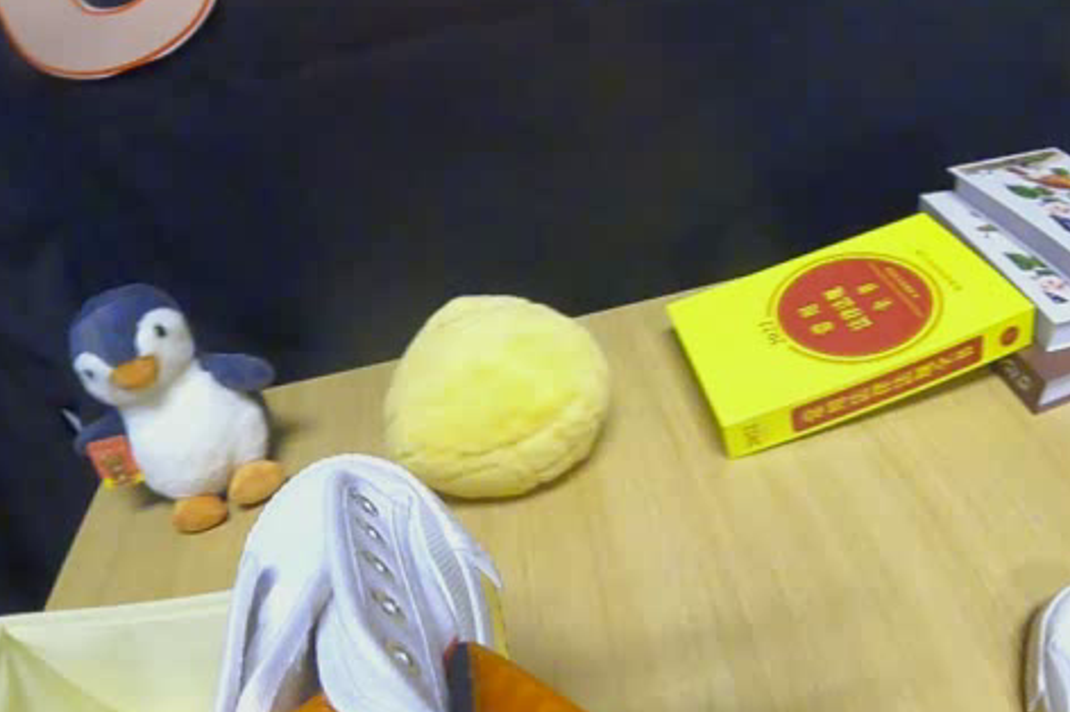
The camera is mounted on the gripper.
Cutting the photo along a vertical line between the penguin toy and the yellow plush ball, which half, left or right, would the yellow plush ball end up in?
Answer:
Right.
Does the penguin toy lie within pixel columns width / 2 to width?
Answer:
No.
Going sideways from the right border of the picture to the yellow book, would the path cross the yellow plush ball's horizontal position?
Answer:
No.
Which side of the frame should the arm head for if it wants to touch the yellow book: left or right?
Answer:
Right.
